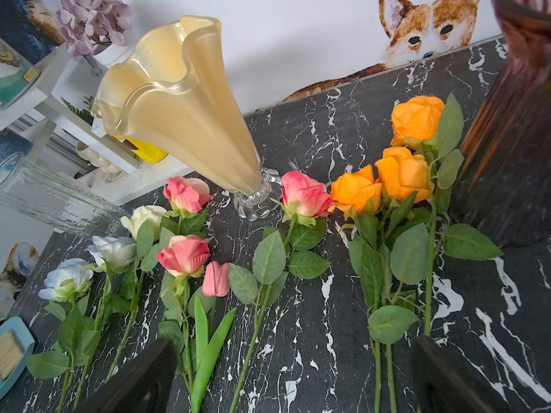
<question>Estimate the true distance between the point at (210, 152) and the point at (376, 272). Report lengths in centimetres. Return JSON.</question>
<answer>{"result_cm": 21.8}</answer>
<question>Can you tell how far the point at (223, 214) is from the camera? Report lengths in centimetres. Return JSON.</question>
<answer>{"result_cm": 44.4}</answer>
<question>What's the camera-distance offset of the point at (26, 267) beyond the point at (91, 98)? Report lengths in centimetres. Return JSON.</question>
<answer>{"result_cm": 9.7}</answer>
<question>Which is the more faraway one, the point at (376, 272) or the point at (9, 261)? Return JSON.</question>
<answer>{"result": "point at (9, 261)"}</answer>
<question>Please report the distance between the lens and the point at (210, 152). Report lengths in centimetres. Return JSON.</question>
<answer>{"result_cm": 28.7}</answer>
